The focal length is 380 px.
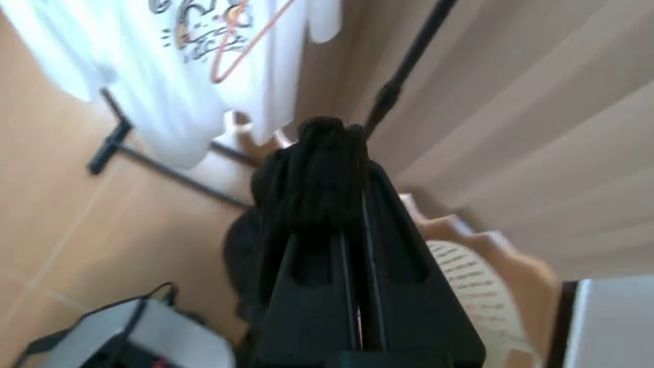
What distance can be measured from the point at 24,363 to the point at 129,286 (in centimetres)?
33.3

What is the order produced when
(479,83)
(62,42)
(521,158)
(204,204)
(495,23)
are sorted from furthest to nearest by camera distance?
(204,204)
(521,158)
(479,83)
(495,23)
(62,42)

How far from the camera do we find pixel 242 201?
1.328m

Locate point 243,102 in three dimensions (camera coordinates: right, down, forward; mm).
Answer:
(-219, -217, 990)

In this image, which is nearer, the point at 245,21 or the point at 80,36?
the point at 80,36

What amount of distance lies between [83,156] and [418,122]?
1131 millimetres

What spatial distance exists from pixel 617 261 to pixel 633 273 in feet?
0.226

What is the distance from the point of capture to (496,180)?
1027 mm

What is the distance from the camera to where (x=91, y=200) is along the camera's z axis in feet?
4.080

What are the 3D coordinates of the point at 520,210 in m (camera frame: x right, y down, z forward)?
(0.588, 0.080, 1.150)

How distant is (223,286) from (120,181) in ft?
1.685

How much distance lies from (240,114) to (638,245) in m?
1.263

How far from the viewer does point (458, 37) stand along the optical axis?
746 millimetres

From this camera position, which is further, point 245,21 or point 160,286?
point 160,286

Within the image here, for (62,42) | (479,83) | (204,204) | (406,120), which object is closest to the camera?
(62,42)

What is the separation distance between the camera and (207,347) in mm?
937

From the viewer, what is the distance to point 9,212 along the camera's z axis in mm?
1183

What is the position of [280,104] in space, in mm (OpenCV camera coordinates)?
(-115, -200, 939)

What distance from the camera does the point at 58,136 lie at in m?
1.289

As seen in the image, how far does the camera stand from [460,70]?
2.594ft

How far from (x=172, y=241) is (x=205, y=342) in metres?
0.428

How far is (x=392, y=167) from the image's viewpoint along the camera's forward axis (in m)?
1.246

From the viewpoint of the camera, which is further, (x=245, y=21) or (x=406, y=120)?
(x=406, y=120)
